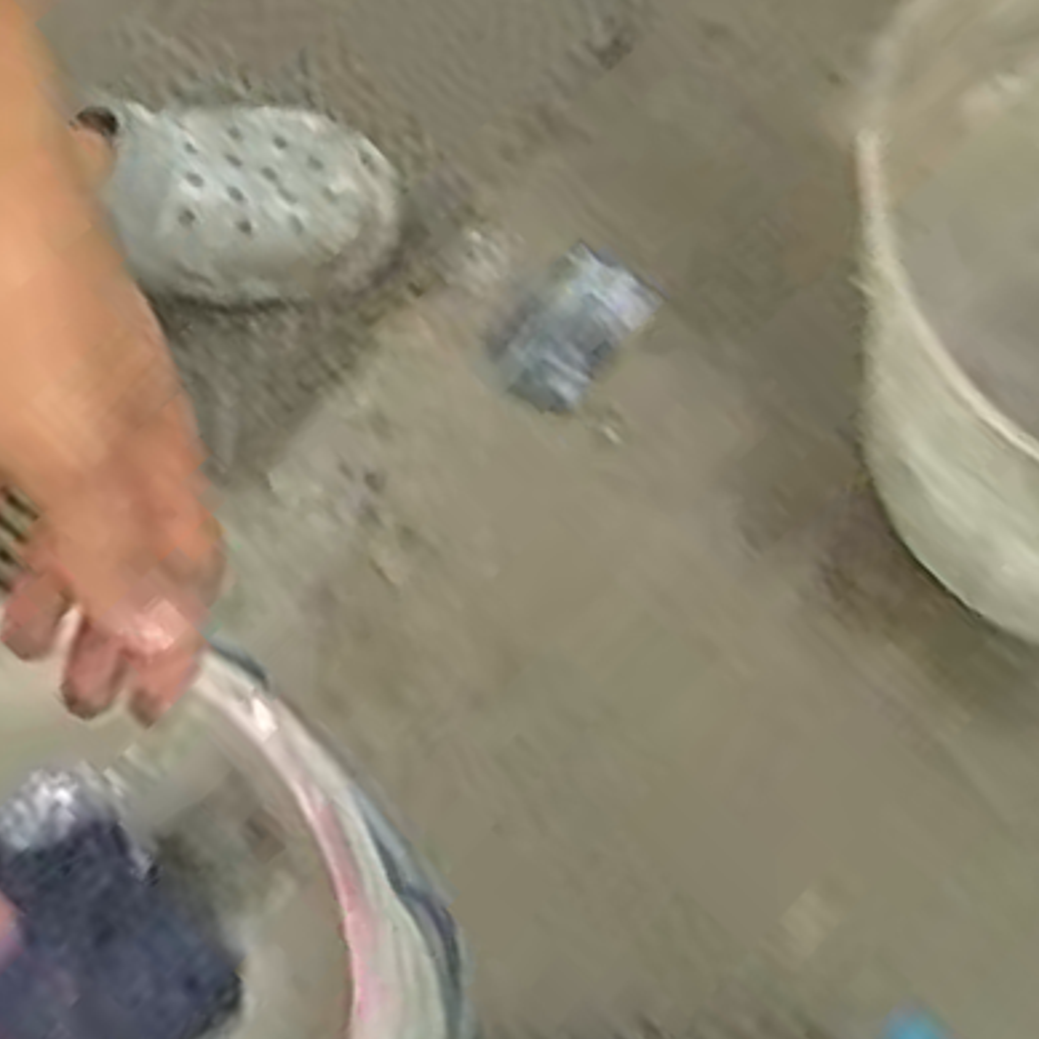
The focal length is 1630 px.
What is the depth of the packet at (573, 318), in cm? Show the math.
Edges: (623, 266), (511, 397)
Physical span ~ 10.5 cm
Span in the image = sqrt((623 - 511)**2 + (397 - 266)**2) = 172 px
Depth = focal length * physical span / span in the image = 1630 * 10.5 / 172 = 99.5 cm
